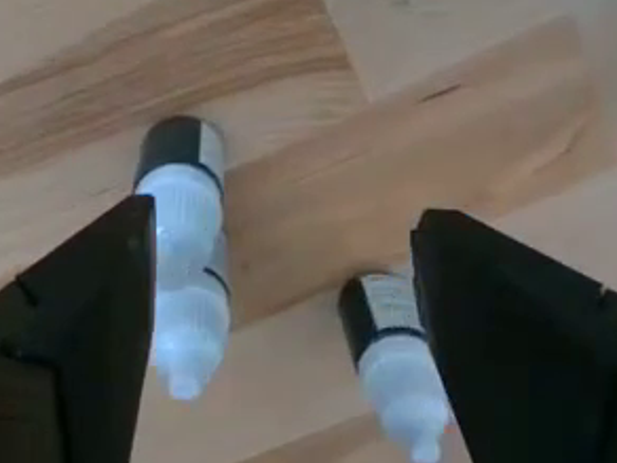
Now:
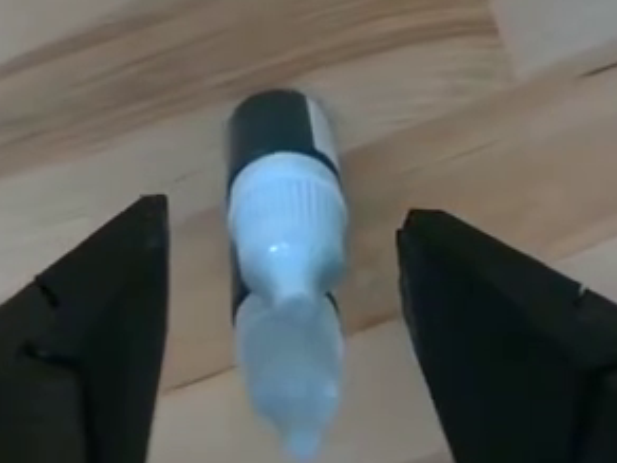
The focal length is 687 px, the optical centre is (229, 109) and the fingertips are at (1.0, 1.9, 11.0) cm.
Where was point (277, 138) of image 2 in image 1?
[171, 155]
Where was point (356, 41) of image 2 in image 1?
[242, 75]
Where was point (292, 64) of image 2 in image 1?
[193, 95]
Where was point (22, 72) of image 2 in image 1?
out of view
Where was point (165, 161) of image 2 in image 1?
[93, 177]
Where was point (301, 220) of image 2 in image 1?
[181, 213]
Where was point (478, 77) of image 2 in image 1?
[340, 102]
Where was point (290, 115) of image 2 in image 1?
[187, 136]
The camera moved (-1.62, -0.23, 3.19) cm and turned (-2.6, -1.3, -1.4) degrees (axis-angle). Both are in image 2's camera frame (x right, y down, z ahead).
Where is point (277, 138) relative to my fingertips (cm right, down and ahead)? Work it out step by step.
In image 1: (171, 155)
Lens distortion: small
Without the rotation = (171, 155) rotated by (2.6, 1.3, 1.4) degrees = (186, 122)
Shift in x = 186 - 277 = -91 px
Pixels from centre = 186 - 229 = -43 px
Depth = (focal length * move right - pixels from centre * move ahead) / shift = (687 * (-1.62) - (-43) * 3.19) / (-91) = (-1112.94 - (-137.17)) / (-91) = -975.77 / (-91) = 10.7 cm
Right of the camera = (x - centre x) * depth / focal length = (277 - 229) * 10.7 / 687 = 0.7 cm
Down from the camera = (y - centre y) * depth / focal length = (138 - 109) * 10.7 / 687 = 0.5 cm
Offset = (right, down, depth) - fingertips = (0.7, 0.5, 10.7) - (1.0, 1.9, 11.0) = (-0.3, -1.4, -0.3) cm
Would the fingertips close on that exact spot? maybe
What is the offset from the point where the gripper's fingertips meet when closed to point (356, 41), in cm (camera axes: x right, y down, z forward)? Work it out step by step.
In image 1: (242, 75)
Lens distortion: small
Without the rotation = (242, 75) rotated by (2.6, 1.3, 1.4) degrees = (259, 44)
Shift in x = 259 - 356 = -97 px
Pixels from centre = 259 - 229 = 30 px
Depth = (focal length * move right - pixels from centre * move ahead) / shift = (687 * (-1.62) - 30 * 3.19) / (-97) = (-1112.94 - 95.7) / (-97) = -1208.64 / (-97) = 12.5 cm
Right of the camera = (x - centre x) * depth / focal length = (356 - 229) * 12.5 / 687 = 2.3 cm
Down from the camera = (y - centre y) * depth / focal length = (41 - 109) * 12.5 / 687 = -1.2 cm
Offset = (right, down, depth) - fingertips = (2.3, -1.2, 12.5) - (1.0, 1.9, 11.0) = (1.3, -3.1, 1.5) cm
Would the fingertips close on that exact spot? no
